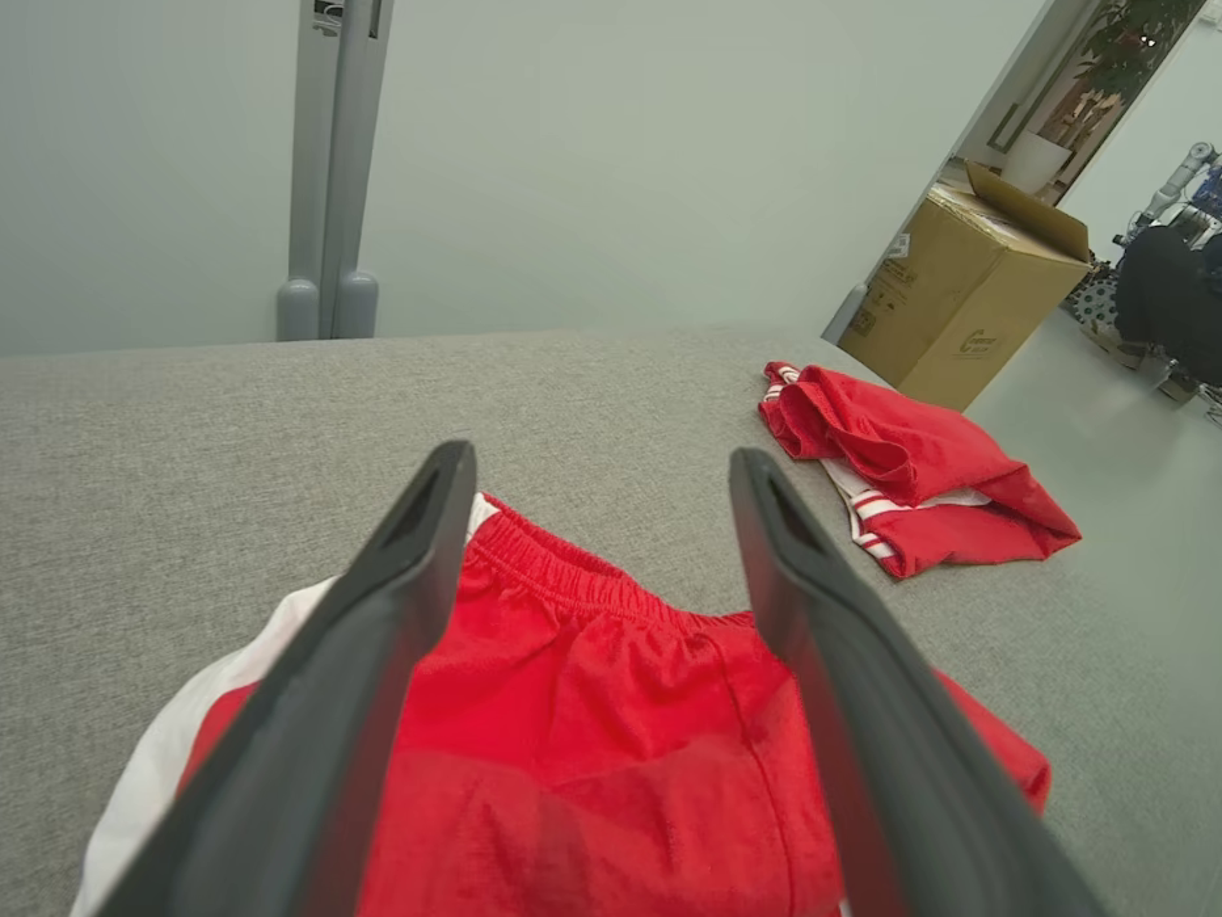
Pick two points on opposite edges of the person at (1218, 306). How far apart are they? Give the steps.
Real size ≈ 45.0 cm
Edge pixels: (1216, 387), (1221, 232)
Size in pixels = √((1221 − 1216)² + (387 − 232)²) = 155 px
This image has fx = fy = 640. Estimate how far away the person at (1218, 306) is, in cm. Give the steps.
Depth = focal length × real size ÷ size in pixels = 640 × 45.0 ÷ 155 = 185.8 cm
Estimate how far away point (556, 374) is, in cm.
37.1
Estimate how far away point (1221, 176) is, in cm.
205.6
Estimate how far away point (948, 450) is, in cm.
37.9
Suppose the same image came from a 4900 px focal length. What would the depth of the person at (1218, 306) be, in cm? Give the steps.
Depth = focal length × real size ÷ size in pixels = 4900 × 45.0 ÷ 155 = 1422.6 cm
